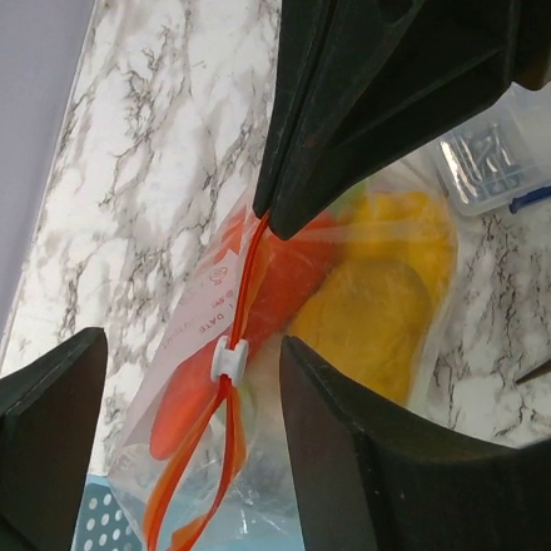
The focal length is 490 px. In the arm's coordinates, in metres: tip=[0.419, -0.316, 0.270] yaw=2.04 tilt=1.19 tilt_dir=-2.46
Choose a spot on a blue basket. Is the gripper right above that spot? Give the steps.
Blue basket: at (108, 547)
Going straight down, the gripper lands at: (220, 356)
Error right in the image ≈ -0.191 m
Error up in the image ≈ -0.120 m
Image right, in the arm's axes = (cos(yaw), sin(yaw)) = (cos(2.04), sin(2.04)) = (-0.452, 0.892)
Image up, in the arm's axes = (-sin(yaw), cos(yaw)) = (-0.892, -0.452)
Move = error right × image right + error up × image up = -0.191 × (-0.452, 0.892) + (-0.120) × (-0.892, -0.452) = (0.193, -0.116) m
Target = tip + move = (0.419, -0.316) + (0.193, -0.116) = (0.612, -0.432) m
Distance to move = √(0.193² + (-0.116)²) = 0.225 m
Lined up (within 0.02 m)? 0.225 ≥ 0.02, so no
